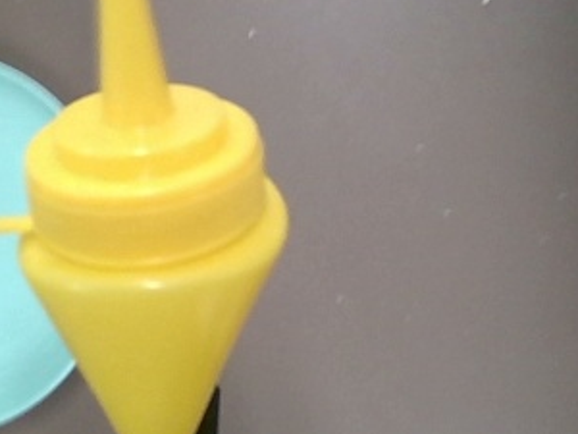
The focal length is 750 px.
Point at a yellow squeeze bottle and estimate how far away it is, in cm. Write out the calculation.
Pixel: (153, 249)
Endpoints: (23, 238), (250, 306)
Size in pixels = √((250 − 23)² + (306 − 238)²) = 237 px
Physical size ≈ 3.7 cm
Distance = focal length × physical size ÷ size in pixels = 750 × 3.7 ÷ 237 = 11.7 cm
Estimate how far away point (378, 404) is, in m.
0.392
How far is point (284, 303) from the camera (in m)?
0.397
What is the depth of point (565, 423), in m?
0.385
